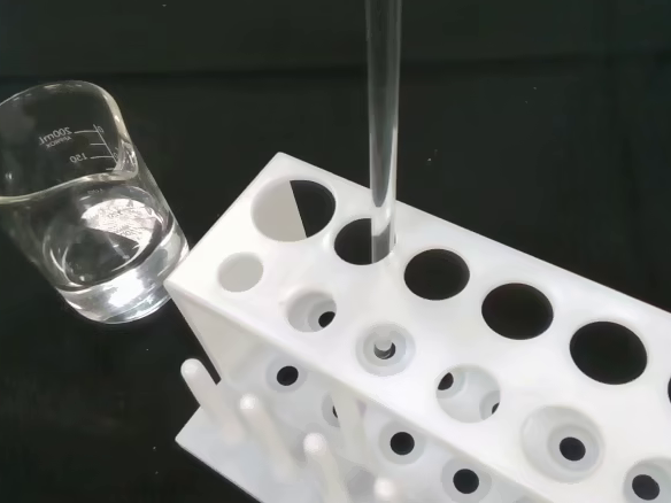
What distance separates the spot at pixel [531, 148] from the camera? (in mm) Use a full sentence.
The depth of the spot at pixel [531, 148] is 374 mm.

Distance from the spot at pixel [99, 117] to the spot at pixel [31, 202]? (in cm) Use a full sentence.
From the spot at pixel [31, 202] to the spot at pixel [99, 117] it is 6.1 cm.

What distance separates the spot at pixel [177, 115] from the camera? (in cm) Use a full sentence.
From the lens, the spot at pixel [177, 115] is about 42.5 cm away.

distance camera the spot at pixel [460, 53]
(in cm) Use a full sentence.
Seen from the camera, the spot at pixel [460, 53] lies at a depth of 42.4 cm.

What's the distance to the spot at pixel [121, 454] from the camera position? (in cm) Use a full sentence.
The estimated depth of the spot at pixel [121, 454] from the camera is 30.5 cm.

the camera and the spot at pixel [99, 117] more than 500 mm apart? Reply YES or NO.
NO

